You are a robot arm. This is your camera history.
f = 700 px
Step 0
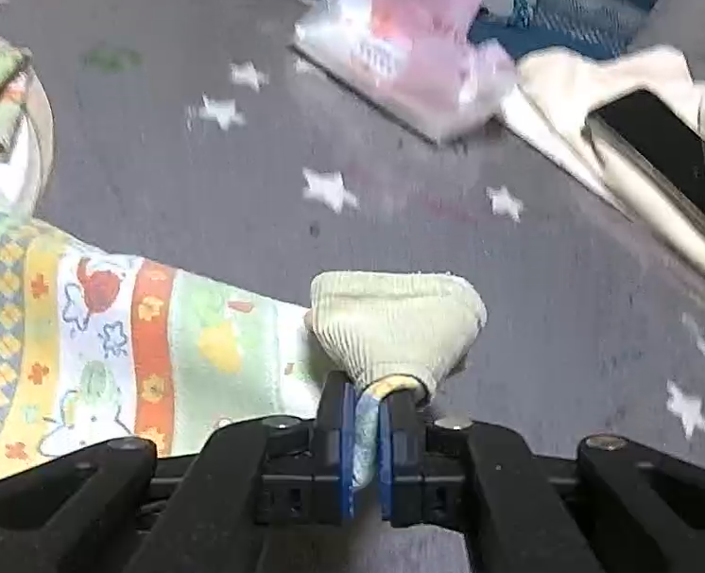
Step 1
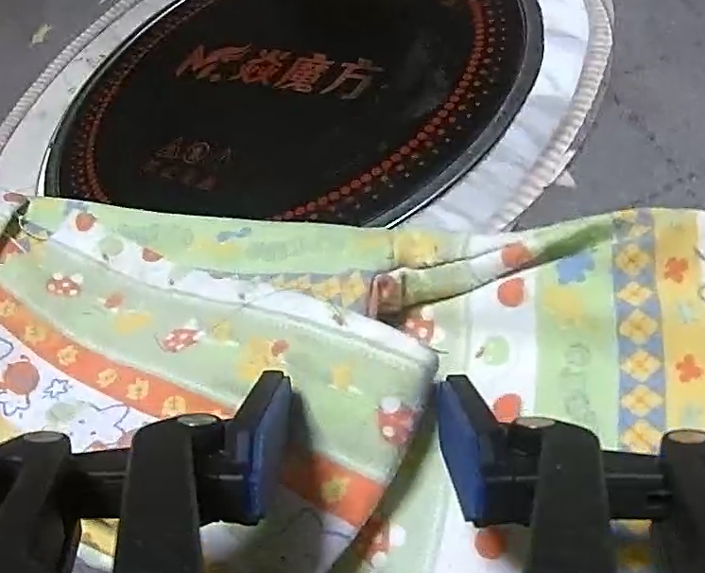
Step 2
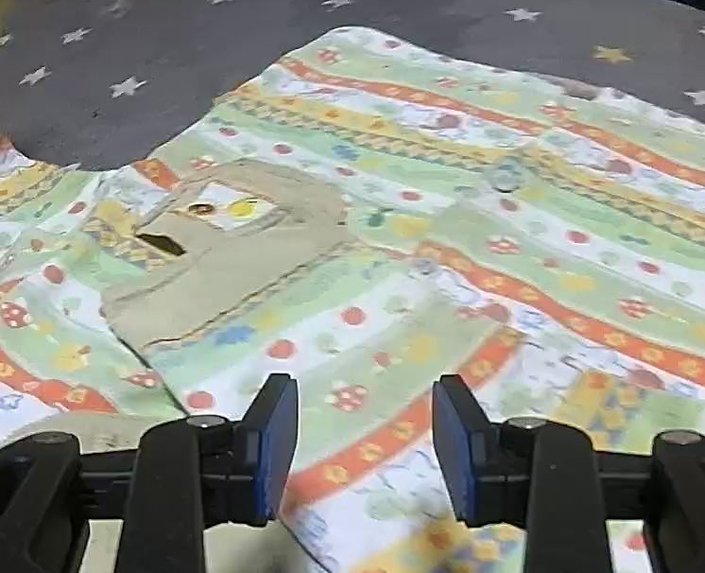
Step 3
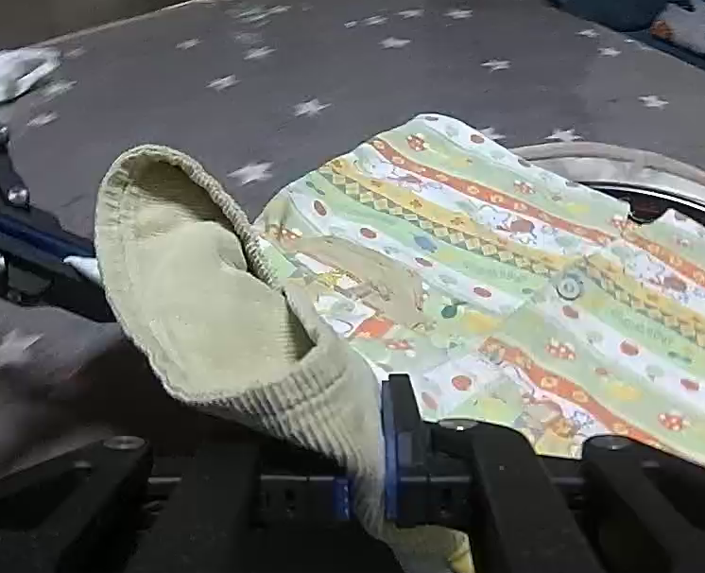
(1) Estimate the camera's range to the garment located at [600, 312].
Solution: The scene depth at the garment located at [600, 312] is 0.324m.
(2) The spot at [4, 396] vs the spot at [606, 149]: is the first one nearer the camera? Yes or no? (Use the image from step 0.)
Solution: yes
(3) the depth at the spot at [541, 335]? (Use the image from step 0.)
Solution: From where the picture was taken, the spot at [541, 335] is about 0.296m away.
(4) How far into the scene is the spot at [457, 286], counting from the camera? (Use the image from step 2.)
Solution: Measured from the camera, the spot at [457, 286] is 0.272m away.
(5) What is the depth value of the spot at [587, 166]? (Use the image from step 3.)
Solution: The camera's distance to the spot at [587, 166] comes out to 0.447m.
